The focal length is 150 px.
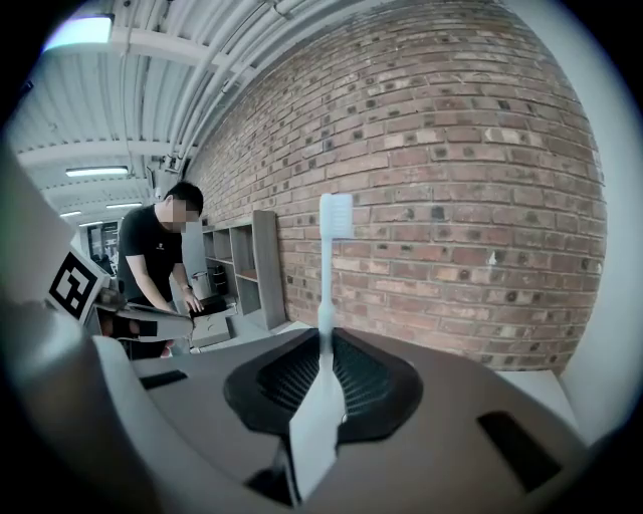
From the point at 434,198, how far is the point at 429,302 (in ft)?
1.041

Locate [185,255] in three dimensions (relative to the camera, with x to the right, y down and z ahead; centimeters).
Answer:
(-142.8, -1.3, 125.5)

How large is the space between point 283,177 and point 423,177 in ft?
1.944

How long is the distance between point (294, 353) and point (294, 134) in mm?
830

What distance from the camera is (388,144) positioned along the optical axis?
39.9cm

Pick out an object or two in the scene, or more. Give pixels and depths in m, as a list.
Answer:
- white toothbrush [328,291]: 0.102 m

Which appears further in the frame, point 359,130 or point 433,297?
point 359,130

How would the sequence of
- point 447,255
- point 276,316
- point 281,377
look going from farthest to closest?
point 276,316, point 447,255, point 281,377

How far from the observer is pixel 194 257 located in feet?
4.385

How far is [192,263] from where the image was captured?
1321 millimetres

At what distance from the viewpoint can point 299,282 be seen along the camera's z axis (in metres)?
0.719

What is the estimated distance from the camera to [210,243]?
112.5 centimetres

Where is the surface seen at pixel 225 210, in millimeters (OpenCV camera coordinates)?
(-812, -387, 1107)

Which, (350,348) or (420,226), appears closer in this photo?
(350,348)

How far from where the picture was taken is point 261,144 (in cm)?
73.9

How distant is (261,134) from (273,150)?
0.208 meters

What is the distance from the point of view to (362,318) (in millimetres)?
559

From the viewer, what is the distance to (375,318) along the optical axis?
0.527 m
